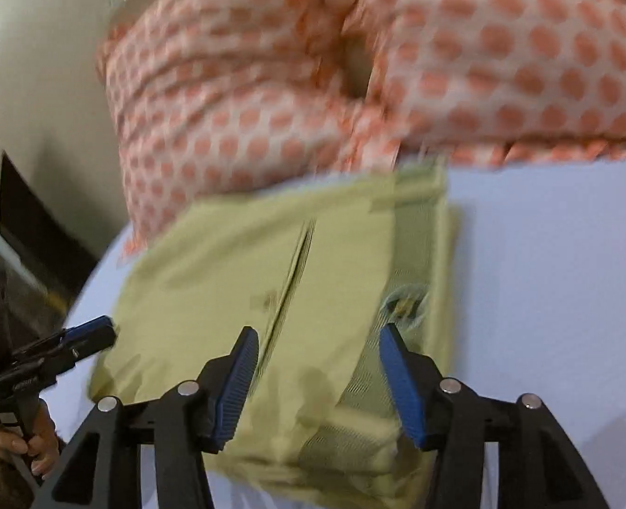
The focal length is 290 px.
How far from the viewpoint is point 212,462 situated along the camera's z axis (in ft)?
0.439

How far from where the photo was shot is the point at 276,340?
0.543 ft

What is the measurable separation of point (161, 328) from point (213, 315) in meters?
0.063

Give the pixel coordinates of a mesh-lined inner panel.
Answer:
(376, 398)

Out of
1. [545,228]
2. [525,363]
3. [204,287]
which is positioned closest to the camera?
[525,363]

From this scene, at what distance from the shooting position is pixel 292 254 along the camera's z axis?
20.8 centimetres

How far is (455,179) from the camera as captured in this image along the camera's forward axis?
0.731ft

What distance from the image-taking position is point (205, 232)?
271mm

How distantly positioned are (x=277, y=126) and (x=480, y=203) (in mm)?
237

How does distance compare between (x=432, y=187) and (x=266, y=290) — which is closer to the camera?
(x=432, y=187)

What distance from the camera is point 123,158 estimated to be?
0.407 metres

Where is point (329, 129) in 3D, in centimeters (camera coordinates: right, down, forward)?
(1.8, -14.4, 31.0)

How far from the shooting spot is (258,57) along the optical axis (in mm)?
310

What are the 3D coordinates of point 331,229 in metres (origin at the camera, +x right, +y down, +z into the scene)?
(0.013, -0.018, 0.204)

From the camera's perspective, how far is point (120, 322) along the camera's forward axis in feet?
0.819

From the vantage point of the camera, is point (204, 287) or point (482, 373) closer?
point (482, 373)

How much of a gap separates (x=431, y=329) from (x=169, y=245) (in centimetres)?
26.1

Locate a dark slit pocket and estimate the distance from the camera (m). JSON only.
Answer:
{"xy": [295, 263], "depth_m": 0.202}

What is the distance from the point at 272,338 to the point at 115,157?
2.431 feet
